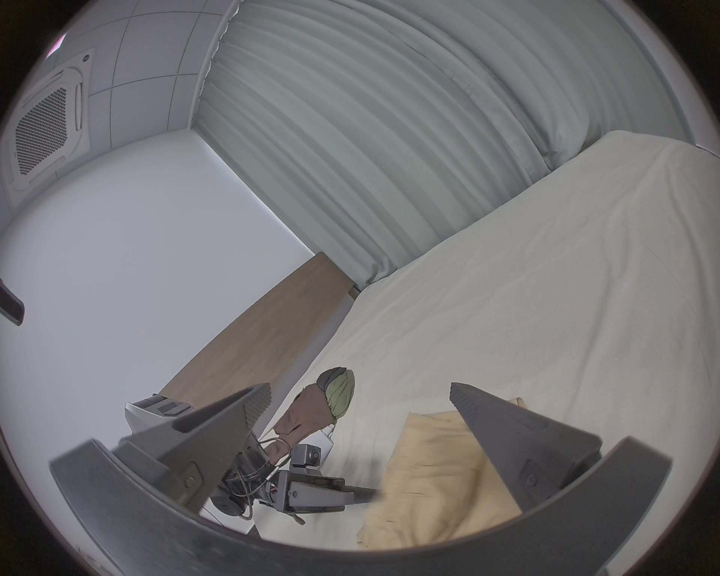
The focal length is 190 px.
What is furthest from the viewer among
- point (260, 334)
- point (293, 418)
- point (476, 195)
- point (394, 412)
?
point (260, 334)

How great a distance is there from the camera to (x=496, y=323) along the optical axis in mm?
364

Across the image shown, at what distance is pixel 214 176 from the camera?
1.274m

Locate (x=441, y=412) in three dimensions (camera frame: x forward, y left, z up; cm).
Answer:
(29.7, -14.8, -22.2)

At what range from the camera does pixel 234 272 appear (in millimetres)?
1120

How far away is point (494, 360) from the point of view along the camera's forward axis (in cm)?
30.4

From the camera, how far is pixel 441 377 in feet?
1.228

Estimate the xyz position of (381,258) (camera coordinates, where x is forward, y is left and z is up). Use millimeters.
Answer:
(1394, -159, 213)

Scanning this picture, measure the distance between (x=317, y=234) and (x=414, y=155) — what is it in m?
0.873

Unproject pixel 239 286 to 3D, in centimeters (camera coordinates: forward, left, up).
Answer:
(110.5, 75.7, 1.3)

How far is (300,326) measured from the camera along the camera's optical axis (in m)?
1.176

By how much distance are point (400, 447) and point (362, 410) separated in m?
0.208

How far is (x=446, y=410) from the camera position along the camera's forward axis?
0.301m

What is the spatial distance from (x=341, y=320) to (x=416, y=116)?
4.356 feet

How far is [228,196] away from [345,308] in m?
1.316

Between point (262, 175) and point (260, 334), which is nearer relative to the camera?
point (260, 334)

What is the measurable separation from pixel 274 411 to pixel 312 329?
53.9 cm

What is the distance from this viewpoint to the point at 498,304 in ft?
1.315

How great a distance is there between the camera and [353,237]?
137.5cm

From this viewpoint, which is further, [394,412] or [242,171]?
[242,171]

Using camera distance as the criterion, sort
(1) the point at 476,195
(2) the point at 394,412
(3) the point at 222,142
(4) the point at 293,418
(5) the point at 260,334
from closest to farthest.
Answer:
(2) the point at 394,412, (4) the point at 293,418, (1) the point at 476,195, (5) the point at 260,334, (3) the point at 222,142

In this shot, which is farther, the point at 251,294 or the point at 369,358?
the point at 251,294

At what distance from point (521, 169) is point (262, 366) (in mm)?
1670
